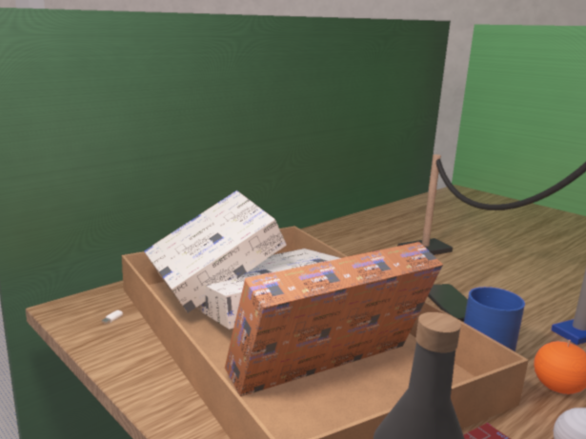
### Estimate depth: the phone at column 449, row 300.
It's about 1.127 metres away.

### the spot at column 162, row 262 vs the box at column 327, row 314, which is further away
The spot at column 162, row 262 lies farther out.

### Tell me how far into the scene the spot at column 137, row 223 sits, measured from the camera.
The camera is 1.261 metres from the spot at column 137, row 223.

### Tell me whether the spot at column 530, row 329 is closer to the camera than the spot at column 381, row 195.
yes

